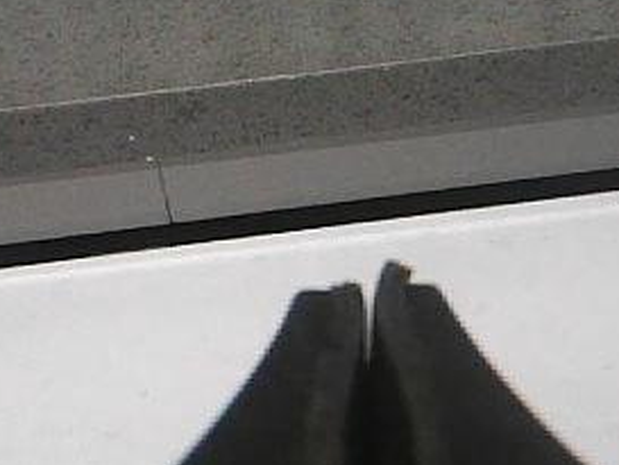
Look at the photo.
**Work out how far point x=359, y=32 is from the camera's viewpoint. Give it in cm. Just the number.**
59

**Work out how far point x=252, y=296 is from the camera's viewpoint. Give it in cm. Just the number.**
57

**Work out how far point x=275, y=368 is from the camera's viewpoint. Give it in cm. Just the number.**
10

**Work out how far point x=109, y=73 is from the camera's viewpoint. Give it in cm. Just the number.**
59

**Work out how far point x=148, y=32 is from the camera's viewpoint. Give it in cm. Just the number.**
63

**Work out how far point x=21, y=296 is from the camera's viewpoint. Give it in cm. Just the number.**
60

